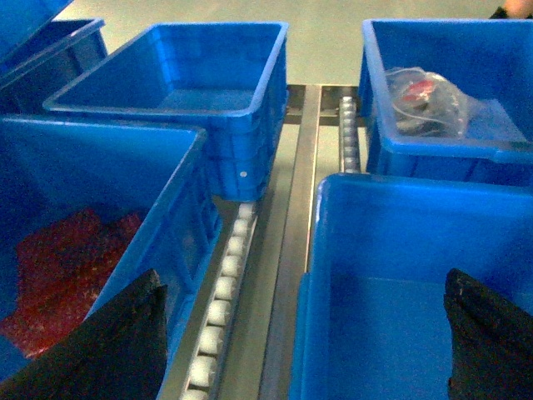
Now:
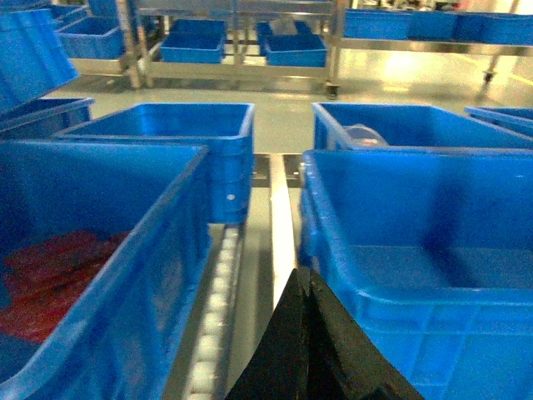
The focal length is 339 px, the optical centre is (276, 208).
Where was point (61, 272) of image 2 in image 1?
[61, 276]
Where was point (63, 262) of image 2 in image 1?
[65, 261]
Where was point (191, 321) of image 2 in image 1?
[192, 329]
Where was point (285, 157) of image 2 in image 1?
[326, 88]
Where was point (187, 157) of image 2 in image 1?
[185, 143]
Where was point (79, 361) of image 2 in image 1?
out of view
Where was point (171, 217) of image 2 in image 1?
[145, 267]
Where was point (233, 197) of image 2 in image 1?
[246, 174]
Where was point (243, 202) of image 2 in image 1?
[260, 176]
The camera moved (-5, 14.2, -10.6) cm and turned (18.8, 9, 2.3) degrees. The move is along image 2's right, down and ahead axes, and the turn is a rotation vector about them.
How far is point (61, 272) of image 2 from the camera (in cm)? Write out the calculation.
Same point in image 1: (61, 276)
Lens distortion: small
With the camera's turn undone = (61, 276) rotated by (-18.8, -9, -2.3) degrees = (-59, 438)
Parallax in y = 438 - 272 = 166 px
Pixels from centre = 438 - 208 = 230 px
Depth = (focal length · move down - pixels from centre · move ahead) / parallax = (339 · 14.2 - 230 · (-10.6)) / 166 = (4813.8 - (-2438)) / 166 = 7251.8 / 166 = 43.7 cm
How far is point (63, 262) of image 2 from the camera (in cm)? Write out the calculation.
Same point in image 1: (65, 261)
Lens distortion: small
With the camera's turn undone = (65, 261) rotated by (-18.8, -9, -2.3) degrees = (-48, 415)
Parallax in y = 415 - 262 = 153 px
Pixels from centre = 415 - 208 = 207 px
Depth = (focal length · move down - pixels from centre · move ahead) / parallax = (339 · 14.2 - 207 · (-10.6)) / 153 = (4813.8 - (-2194.2)) / 153 = 7008 / 153 = 45.8 cm
